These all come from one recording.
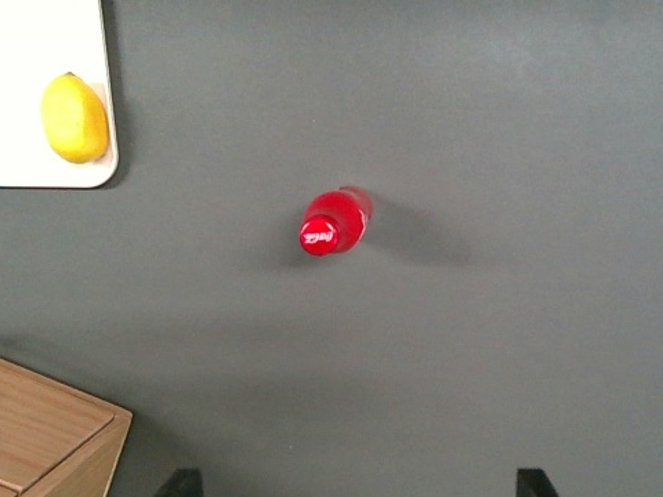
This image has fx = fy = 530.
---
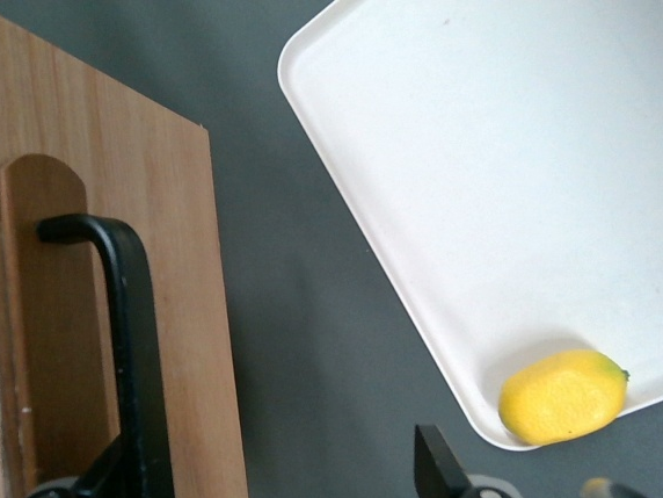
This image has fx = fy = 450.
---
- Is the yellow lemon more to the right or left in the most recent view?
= right
